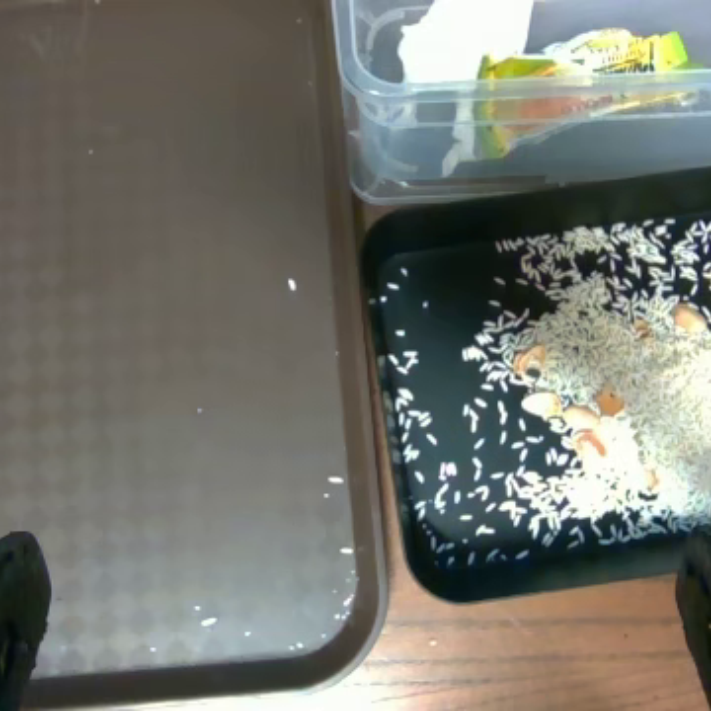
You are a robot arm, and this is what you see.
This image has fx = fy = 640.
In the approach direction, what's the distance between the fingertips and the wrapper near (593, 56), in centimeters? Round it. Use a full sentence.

The axial distance from the jaws to the wrapper near (593, 56) is 31 cm.

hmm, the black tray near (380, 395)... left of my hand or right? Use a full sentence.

Compared with the jaws, the black tray near (380, 395) is off to the right.

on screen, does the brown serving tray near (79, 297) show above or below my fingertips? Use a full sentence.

The brown serving tray near (79, 297) appears above the fingertips in the photo.

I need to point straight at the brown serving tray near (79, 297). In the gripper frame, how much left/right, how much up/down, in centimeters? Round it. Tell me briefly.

Move 15 cm to the left and 5 cm down.

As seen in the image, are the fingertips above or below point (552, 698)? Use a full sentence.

In the image, the fingertips are above point (552, 698).

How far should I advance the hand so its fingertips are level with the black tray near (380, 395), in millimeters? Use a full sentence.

Looking down the gripper's axis, the fingertips are behind the black tray near (380, 395) by 219 mm.

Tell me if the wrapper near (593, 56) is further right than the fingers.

Yes

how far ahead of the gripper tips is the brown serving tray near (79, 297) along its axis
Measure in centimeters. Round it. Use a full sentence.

The approach depth from the fingertips to the brown serving tray near (79, 297) is about 26 cm.

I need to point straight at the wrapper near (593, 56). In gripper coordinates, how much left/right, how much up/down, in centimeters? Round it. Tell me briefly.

Shift 13 cm to the right and 7 cm up.

